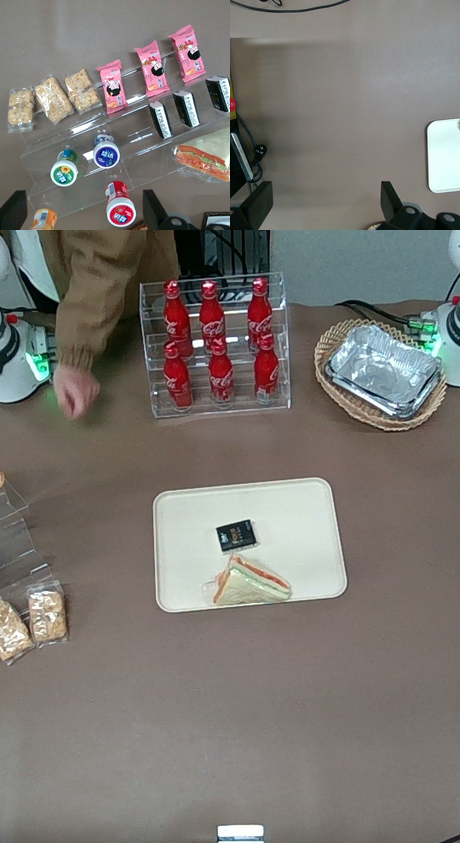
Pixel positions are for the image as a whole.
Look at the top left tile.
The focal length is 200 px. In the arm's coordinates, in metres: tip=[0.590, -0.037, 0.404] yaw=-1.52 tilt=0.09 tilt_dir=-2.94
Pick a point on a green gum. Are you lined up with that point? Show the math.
Green gum: at (65, 171)
Where the gripper would land: (93, 111)
Error right in the image ~ -0.060 m
Error up in the image ~ -0.098 m
Image right, in the arm's axes = (cos(yaw), sin(yaw)) = (cos(-1.52), sin(-1.52)) = (0.051, -0.999)
Image up, in the arm's axes = (-sin(yaw), cos(yaw)) = (0.999, 0.051)
Move = error right * image right + error up * image up = -0.060 * (0.051, -0.999) + (-0.098) * (0.999, 0.051) = (-0.101, 0.055) m
Goal = tip + move = (0.590, -0.037) + (-0.101, 0.055) = (0.489, 0.018) m
Length of the move = sqrt((-0.101)**2 + 0.055**2) = 0.115 m
Lined up (within 0.02 m)? 0.115 >= 0.02, so no
